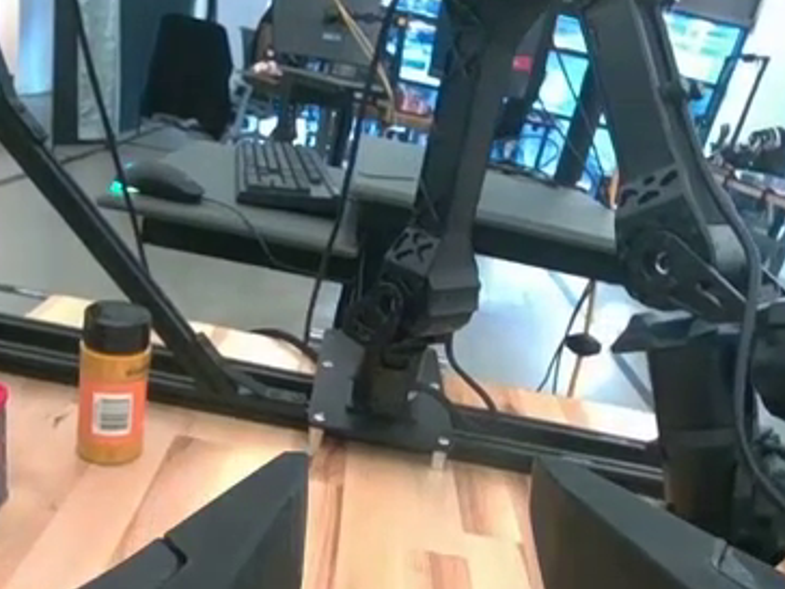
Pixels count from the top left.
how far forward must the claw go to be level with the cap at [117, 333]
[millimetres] Along the gripper's pointing direction, the cap at [117, 333] lies ahead of the fingertips by 351 millimetres.
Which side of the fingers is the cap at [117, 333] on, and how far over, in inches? The horizontal offset in the image from the tool tip to the cap at [117, 333] is 7.1 inches to the left.
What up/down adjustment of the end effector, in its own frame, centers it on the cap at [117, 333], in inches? The gripper's vertical error to the cap at [117, 333], expressed in its own frame, is 3.6 inches down.
